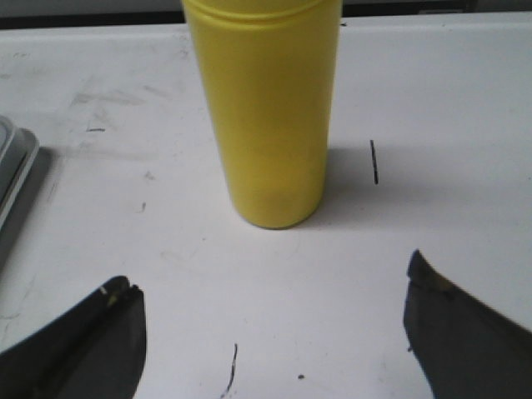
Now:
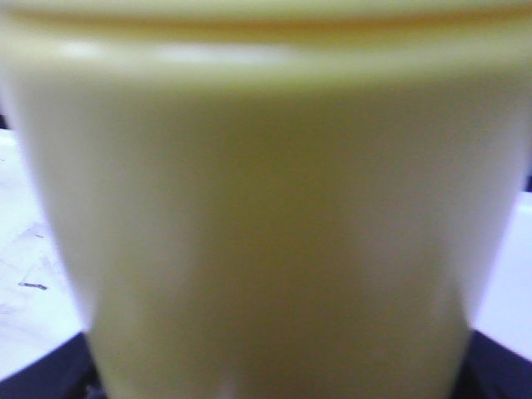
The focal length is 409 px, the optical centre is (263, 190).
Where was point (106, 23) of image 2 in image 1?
out of view
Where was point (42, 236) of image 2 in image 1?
[87, 102]
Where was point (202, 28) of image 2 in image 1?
out of view
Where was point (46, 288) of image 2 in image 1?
[106, 130]
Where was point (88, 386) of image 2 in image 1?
on the gripper
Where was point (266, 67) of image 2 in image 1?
out of view
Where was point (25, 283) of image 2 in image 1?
[92, 130]
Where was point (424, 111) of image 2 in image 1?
out of view
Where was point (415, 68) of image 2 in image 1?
out of view
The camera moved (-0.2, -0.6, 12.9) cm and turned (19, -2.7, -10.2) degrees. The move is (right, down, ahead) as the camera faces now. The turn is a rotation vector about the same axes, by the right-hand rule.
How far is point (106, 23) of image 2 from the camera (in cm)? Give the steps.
Same point in image 1: out of view, so can't triangulate
Estimated depth: about 10.2 cm
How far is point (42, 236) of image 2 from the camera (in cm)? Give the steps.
Same point in image 1: (87, 102)
Lens distortion: small
Without the rotation = (87, 102) rotated by (-19, 2.7, 10.2) degrees = (119, 212)
Parallax in x = 119 - 42 = 77 px
Pixels from centre = 119 - 263 = -144 px
Depth = (focal length * move right - pixels from centre * move ahead) / parallax = (409 * (-0.2) - (-144) * 12.9) / 77 = (-81.8 - (-1857.6)) / 77 = 1775.8 / 77 = 23.1 cm
